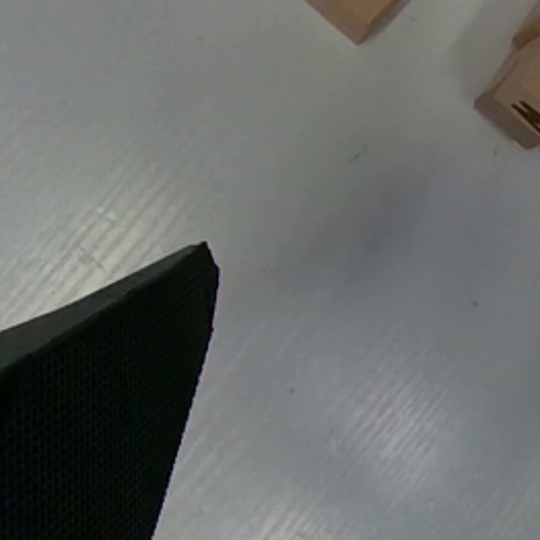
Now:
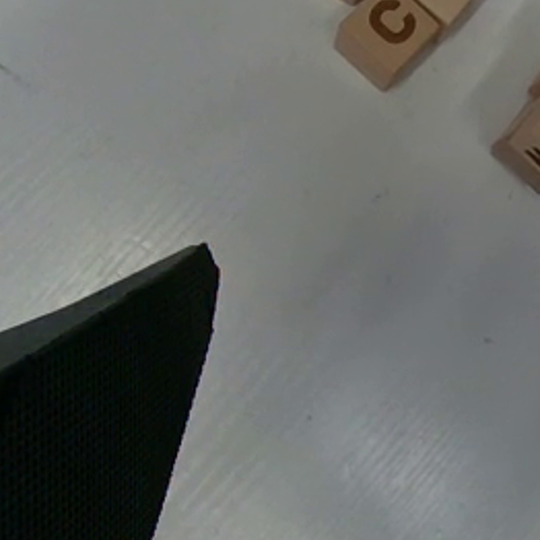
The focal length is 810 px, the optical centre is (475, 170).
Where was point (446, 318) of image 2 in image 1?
[432, 282]
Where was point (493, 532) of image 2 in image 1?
[487, 499]
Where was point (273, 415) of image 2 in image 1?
[254, 389]
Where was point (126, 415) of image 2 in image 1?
on the gripper
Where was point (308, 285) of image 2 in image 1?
[285, 252]
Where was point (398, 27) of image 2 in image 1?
out of view
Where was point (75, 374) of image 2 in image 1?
on the gripper
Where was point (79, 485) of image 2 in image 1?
on the gripper
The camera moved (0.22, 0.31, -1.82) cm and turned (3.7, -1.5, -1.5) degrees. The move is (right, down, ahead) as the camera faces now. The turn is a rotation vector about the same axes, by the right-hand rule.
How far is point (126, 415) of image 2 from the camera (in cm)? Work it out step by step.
Match in image 1: it moves with the camera, so can't triangulate
Estimated depth ≈ 11.3 cm
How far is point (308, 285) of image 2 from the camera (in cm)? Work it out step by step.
Match in image 1: (285, 252)
Lens distortion: small
Without the rotation = (285, 252) rotated by (-3.7, 1.5, 1.5) degrees = (303, 300)
Shift in y = 300 - 285 = 15 px
Pixels from centre = 300 - 170 = 130 px
Depth = (focal length × move down - pixels from centre × move ahead) / shift = (810 × 0.31 - 130 × (-1.82)) / 15 = (251.1 - (-236.6)) / 15 = 487.7 / 15 = 32.5 cm
